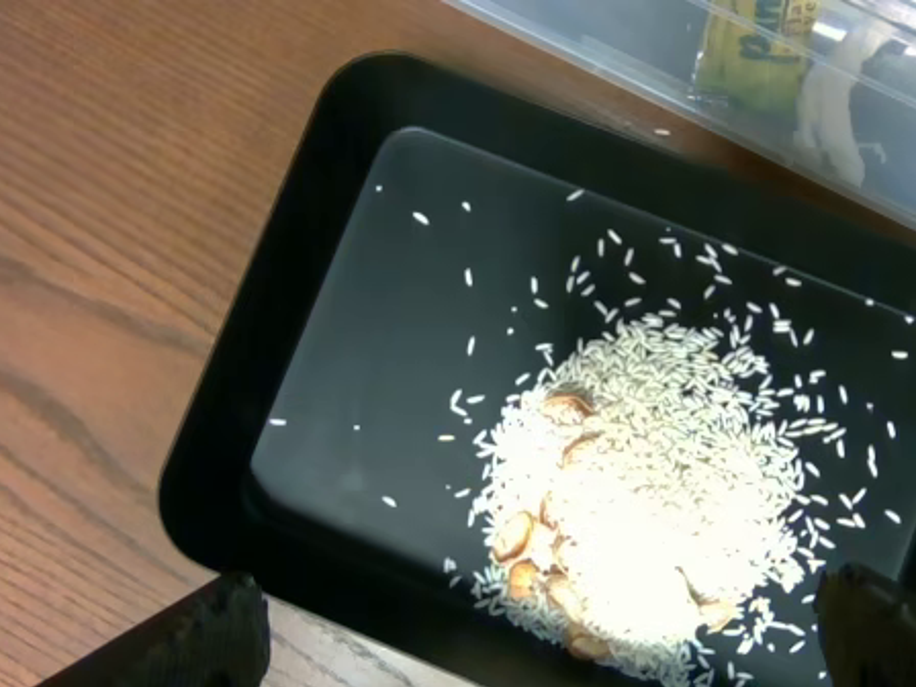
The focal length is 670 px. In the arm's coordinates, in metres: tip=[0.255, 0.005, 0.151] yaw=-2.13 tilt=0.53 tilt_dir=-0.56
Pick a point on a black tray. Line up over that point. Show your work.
Black tray: at (424, 144)
Going straight down, the gripper lands at: (534, 489)
Gap right in the image ≈ -0.044 m
Gap up in the image ≈ 0.135 m
Image right, in the arm's axes = (cos(yaw), sin(yaw)) = (cos(-2.13), sin(-2.13)) = (-0.531, -0.848)
Image up, in the arm's axes = (-sin(yaw), cos(yaw)) = (0.848, -0.531)
Move = gap right × image right + gap up × image up = -0.044 × (-0.531, -0.848) + 0.135 × (0.848, -0.531) = (0.138, -0.034) m
Goal = tip + move = (0.255, 0.005) + (0.138, -0.034) = (0.393, -0.029) m
Distance to move = √(0.138² + (-0.034)²) = 0.142 m
Already lined up (within 0.02 m)? 0.142 ≥ 0.02, so no
